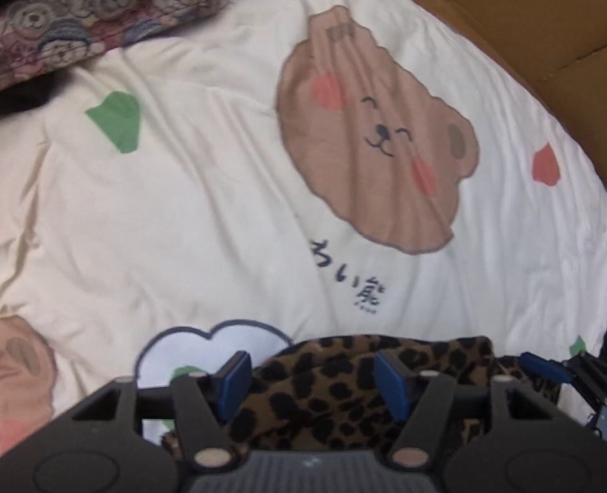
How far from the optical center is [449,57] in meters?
0.30

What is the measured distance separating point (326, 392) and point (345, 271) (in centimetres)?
9.3

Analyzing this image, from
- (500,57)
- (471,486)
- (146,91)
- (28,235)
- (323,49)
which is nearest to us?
(471,486)

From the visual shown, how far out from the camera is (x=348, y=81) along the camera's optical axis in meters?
0.26

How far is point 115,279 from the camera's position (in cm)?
19.7

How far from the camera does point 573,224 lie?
33.8 centimetres

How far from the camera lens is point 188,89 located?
0.22 m

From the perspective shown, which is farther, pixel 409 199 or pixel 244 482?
pixel 409 199

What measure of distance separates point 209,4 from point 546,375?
17.65 inches

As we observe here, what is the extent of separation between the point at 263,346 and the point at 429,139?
22.5cm

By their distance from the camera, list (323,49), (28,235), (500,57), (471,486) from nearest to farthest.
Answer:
1. (471,486)
2. (28,235)
3. (323,49)
4. (500,57)

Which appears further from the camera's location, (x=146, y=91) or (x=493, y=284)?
(x=493, y=284)

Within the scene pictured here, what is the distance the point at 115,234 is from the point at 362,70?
235mm

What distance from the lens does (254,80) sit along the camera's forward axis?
0.23 meters

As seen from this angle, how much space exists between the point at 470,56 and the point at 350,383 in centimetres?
37.4

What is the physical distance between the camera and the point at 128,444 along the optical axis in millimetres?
54

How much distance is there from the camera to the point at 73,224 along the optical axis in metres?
0.19

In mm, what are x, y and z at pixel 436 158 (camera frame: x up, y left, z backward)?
(81, -118, -278)

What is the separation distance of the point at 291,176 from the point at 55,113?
0.19m

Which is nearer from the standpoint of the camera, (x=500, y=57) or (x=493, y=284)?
(x=493, y=284)

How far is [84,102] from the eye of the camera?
197 mm

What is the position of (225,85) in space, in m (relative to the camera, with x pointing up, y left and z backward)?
(0.122, 0.058, -0.227)

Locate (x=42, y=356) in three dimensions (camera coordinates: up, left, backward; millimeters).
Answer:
(-70, 181, -171)
